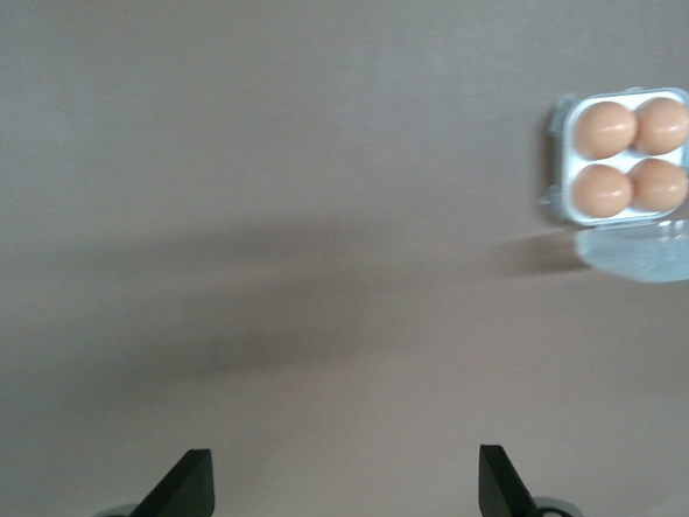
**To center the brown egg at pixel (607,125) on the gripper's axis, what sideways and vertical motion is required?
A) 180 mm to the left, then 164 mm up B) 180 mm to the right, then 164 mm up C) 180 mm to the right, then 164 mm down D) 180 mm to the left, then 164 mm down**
B)

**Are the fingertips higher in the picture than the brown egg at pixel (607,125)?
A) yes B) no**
B)

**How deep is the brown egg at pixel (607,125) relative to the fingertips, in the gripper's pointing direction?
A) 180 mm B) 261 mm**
A)

